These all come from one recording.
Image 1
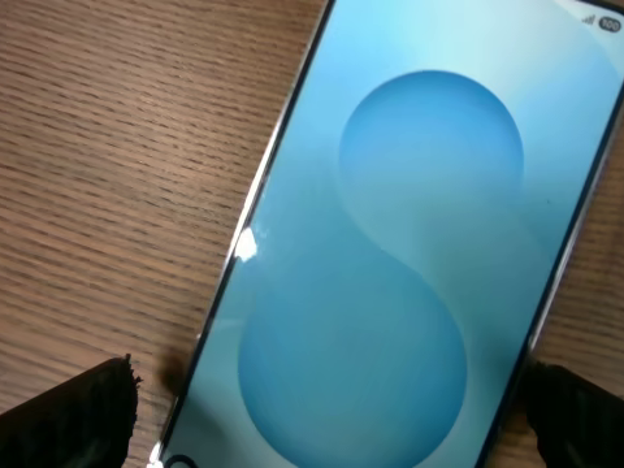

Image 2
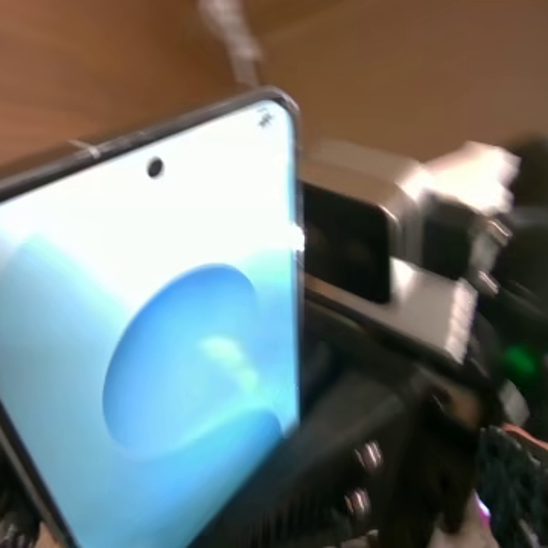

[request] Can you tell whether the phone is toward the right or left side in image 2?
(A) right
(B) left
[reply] (B) left
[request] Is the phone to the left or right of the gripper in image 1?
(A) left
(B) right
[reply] (B) right
